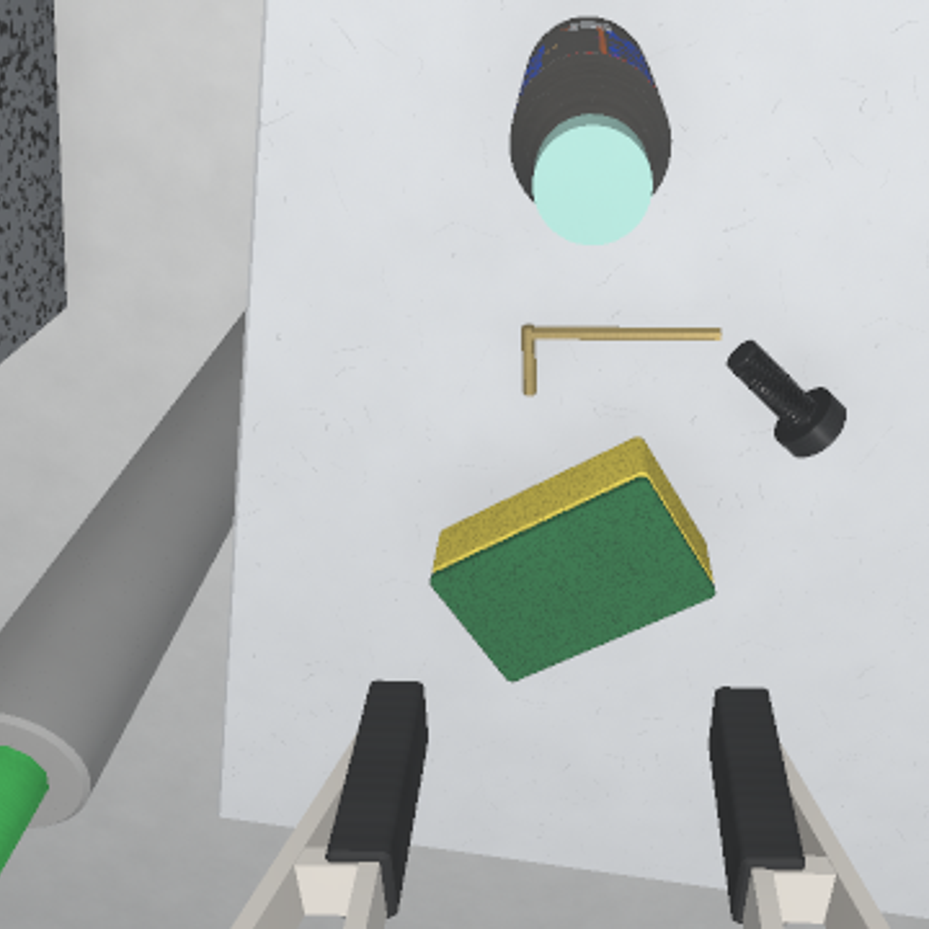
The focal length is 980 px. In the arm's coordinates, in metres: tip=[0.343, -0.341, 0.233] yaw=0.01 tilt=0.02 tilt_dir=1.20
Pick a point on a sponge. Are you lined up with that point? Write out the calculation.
Sponge: at (574, 561)
Spot straight below the gripper: (574, 155)
Error right in the picture ≈ 0.002 m
Error up in the picture ≈ -0.165 m
Picture right, in the arm's axes = (cos(yaw), sin(yaw)) = (cos(0.01), sin(0.01)) = (1.000, 0.010)
Picture up, in the arm's axes = (-sin(yaw), cos(yaw)) = (-0.010, 1.000)
Move = error right * picture right + error up * picture up = 0.002 * (1.000, 0.010) + (-0.165) * (-0.010, 1.000) = (0.004, -0.165) m
Goal = tip + move = (0.343, -0.341) + (0.004, -0.165) = (0.347, -0.506) m
Distance to move = sqrt(0.004^2 + (-0.165)^2) = 0.165 m
Lined up (within 0.02 m)? 0.165 >= 0.02, so no
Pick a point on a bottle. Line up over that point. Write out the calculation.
Bottle: at (589, 148)
Spot straight below the gripper: (574, 155)
Error right in the picture ≈ 0.003 m
Error up in the picture ≈ 0.035 m
Picture right, in the arm's axes = (cos(yaw), sin(yaw)) = (cos(0.01), sin(0.01)) = (1.000, 0.010)
Picture up, in the arm's axes = (-sin(yaw), cos(yaw)) = (-0.010, 1.000)
Move = error right * picture right + error up * picture up = 0.003 * (1.000, 0.010) + 0.035 * (-0.010, 1.000) = (0.003, 0.035) m
Goal = tip + move = (0.343, -0.341) + (0.003, 0.035) = (0.346, -0.306) m
Distance to move = sqrt(0.003^2 + 0.035^2) = 0.035 m
Lined up already (within 0.02 m)? 0.035 >= 0.02, so no
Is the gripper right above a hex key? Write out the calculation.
Hex key: at (599, 334)
Spot straight below the gripper: (574, 155)
Error right in the picture ≈ 0.011 m
Error up in the picture ≈ -0.072 m
Picture right, in the arm's axes = (cos(yaw), sin(yaw)) = (cos(0.01), sin(0.01)) = (1.000, 0.010)
Picture up, in the arm's axes = (-sin(yaw), cos(yaw)) = (-0.010, 1.000)
Move = error right * picture right + error up * picture up = 0.011 * (1.000, 0.010) + (-0.072) * (-0.010, 1.000) = (0.012, -0.072) m
Goal = tip + move = (0.343, -0.341) + (0.012, -0.072) = (0.355, -0.413) m
Distance to move = sqrt(0.012^2 + (-0.072)^2) = 0.073 m
Lined up (within 0.02 m)? 0.073 >= 0.02, so no
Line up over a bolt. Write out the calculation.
Bolt: at (796, 409)
Spot straight below the gripper: (574, 155)
Error right in the picture ≈ 0.094 m
Error up in the picture ≈ -0.097 m
Picture right, in the arm's axes = (cos(yaw), sin(yaw)) = (cos(0.01), sin(0.01)) = (1.000, 0.010)
Picture up, in the arm's axes = (-sin(yaw), cos(yaw)) = (-0.010, 1.000)
Move = error right * picture right + error up * picture up = 0.094 * (1.000, 0.010) + (-0.097) * (-0.010, 1.000) = (0.095, -0.096) m
Goal = tip + move = (0.343, -0.341) + (0.095, -0.096) = (0.438, -0.437) m
Distance to move = sqrt(0.095^2 + (-0.096)^2) = 0.135 m
Lined up already (within 0.02 m)? 0.135 >= 0.02, so no
